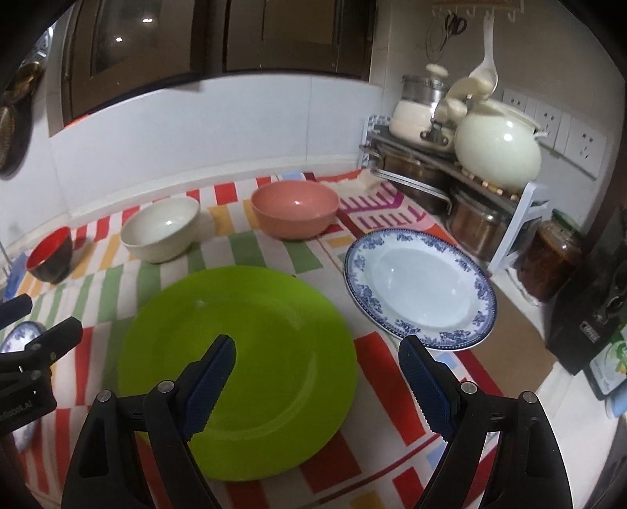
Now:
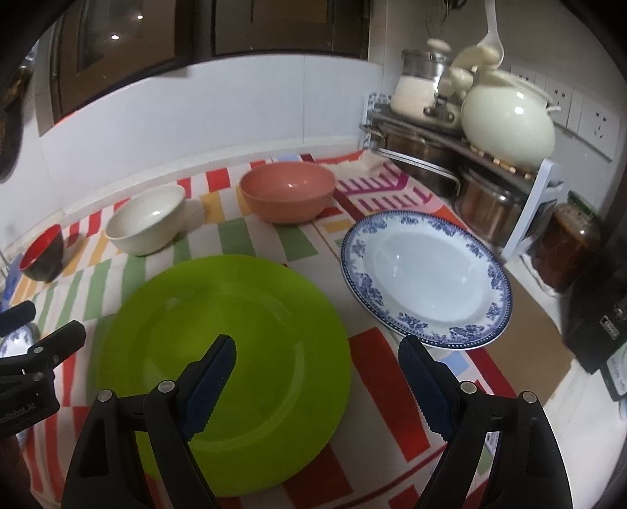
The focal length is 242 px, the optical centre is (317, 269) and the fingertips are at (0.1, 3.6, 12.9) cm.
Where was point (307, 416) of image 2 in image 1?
[321, 406]
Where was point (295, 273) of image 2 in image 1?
[303, 283]
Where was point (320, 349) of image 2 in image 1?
[330, 349]
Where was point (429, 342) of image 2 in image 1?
[422, 344]
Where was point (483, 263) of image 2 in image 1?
[470, 276]
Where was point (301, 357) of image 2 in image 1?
[313, 357]
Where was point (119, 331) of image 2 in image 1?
[136, 336]
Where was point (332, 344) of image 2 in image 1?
[340, 346]
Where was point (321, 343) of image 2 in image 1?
[331, 344]
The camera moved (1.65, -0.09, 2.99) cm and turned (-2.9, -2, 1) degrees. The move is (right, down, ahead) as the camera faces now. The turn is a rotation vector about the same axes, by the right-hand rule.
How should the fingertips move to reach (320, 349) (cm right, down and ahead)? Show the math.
Same point in image 1: (330, 349)
Lens distortion: small
Corrected for the turn = (330, 349) rotated by (2.9, 2, -1) degrees = (340, 336)
Shift in x = 340 - 320 = 20 px
Pixels from centre = 340 - 317 = 23 px
Depth = (focal length × move right - pixels from centre × move ahead) / shift = (242 × 1.65 - 23 × 2.99) / 20 = (399.3 - 68.77) / 20 = 330.53 / 20 = 16.5 cm
Right of the camera ≈ 0.2 cm
Down from the camera ≈ 5.7 cm
From the fingertips = (right, down, depth) - fingertips = (0.2, 5.7, 16.5) - (0.1, 3.6, 12.9) = (0.1, 2.1, 3.6) cm
Between the fingers? no
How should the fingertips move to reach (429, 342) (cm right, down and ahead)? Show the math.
Same point in image 1: (422, 344)
Lens distortion: large, but it has little effect on this depth
Corrected for the turn = (422, 344) rotated by (2.9, 2, -1) degrees = (432, 330)
Shift in y = 330 - 342 = -12 px
Pixels from centre = 330 - 269 = 61 px
Depth = (focal length × move down - pixels from centre × move ahead) / shift = (242 × (-0.09) - 61 × 2.99) / (-12) = (-21.78 - 182.39) / (-12) = -204.17 / (-12) = 17.0 cm
Right of the camera ≈ 8.9 cm
Down from the camera ≈ 5.7 cm
From the fingertips = (right, down, depth) - fingertips = (8.9, 5.7, 17.0) - (0.1, 3.6, 12.9) = (8.8, 2.1, 4.1) cm
Between the fingers? no
